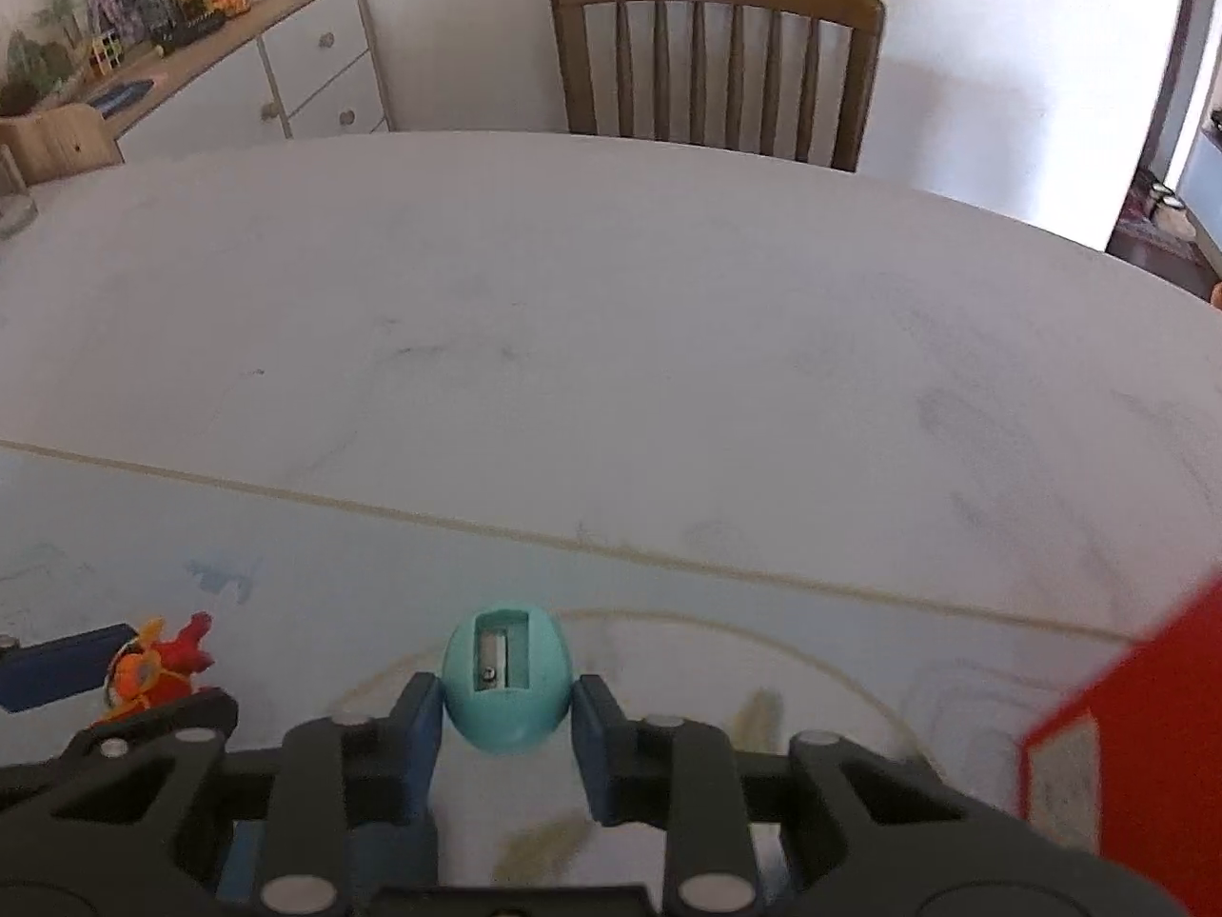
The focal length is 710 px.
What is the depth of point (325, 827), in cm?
6.9
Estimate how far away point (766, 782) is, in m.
0.087
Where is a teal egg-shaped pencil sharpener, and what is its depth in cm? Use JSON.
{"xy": [507, 686], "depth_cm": 13.9}
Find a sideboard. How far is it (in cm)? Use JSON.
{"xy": [279, 57], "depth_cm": 72.0}
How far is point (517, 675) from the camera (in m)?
0.140
